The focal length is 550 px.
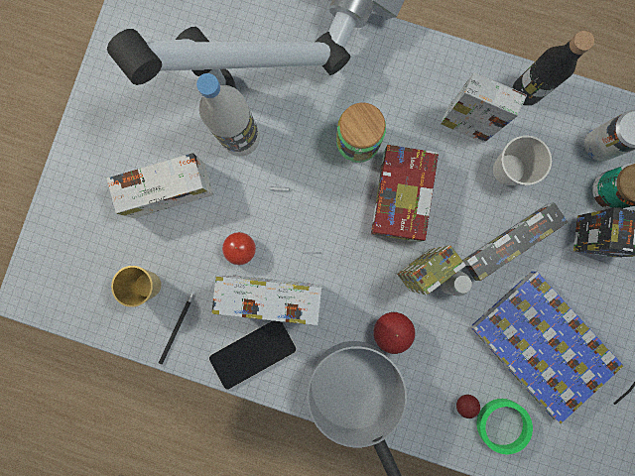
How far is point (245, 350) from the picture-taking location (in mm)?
1028

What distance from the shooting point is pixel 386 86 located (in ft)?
3.485

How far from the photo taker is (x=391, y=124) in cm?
105.8

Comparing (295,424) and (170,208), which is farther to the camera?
(295,424)

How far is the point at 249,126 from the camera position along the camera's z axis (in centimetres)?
92.9

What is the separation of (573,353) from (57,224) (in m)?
0.997

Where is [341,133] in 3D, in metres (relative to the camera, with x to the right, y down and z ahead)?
(0.041, -0.179, 0.935)

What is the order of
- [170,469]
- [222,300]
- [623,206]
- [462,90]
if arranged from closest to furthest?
1. [222,300]
2. [462,90]
3. [623,206]
4. [170,469]

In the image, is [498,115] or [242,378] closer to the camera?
[498,115]

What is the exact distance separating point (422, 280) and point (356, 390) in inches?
11.24

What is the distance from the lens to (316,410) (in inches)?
39.13

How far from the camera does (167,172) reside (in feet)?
3.164

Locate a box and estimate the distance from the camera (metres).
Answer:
(606,233), 0.922 metres

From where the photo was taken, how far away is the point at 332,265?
1043 millimetres

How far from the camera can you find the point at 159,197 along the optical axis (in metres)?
0.962

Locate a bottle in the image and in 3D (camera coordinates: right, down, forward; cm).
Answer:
(553, 68), at (38.7, -27.8, 90.1)

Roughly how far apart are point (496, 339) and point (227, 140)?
59.8 centimetres

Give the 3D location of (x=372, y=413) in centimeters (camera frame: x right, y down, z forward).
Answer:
(10.3, 32.6, 102.2)

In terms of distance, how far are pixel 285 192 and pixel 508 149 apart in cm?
42.2
